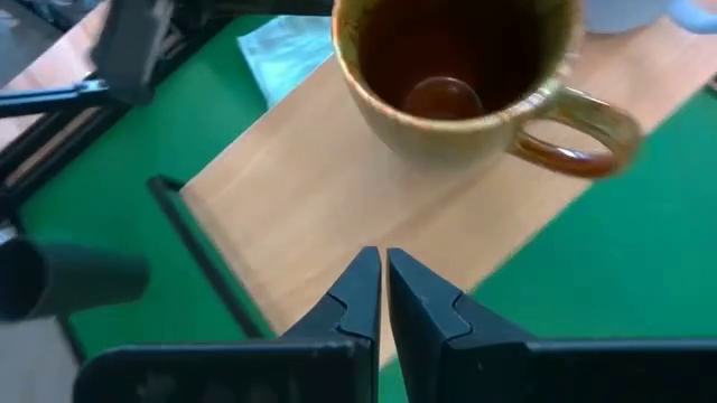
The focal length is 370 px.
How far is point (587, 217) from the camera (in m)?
0.357
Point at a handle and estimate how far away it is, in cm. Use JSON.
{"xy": [683, 16], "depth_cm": 20.9}
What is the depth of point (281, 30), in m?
0.444
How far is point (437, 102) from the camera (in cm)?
21.4
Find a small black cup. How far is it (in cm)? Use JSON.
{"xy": [61, 278], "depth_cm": 33.4}
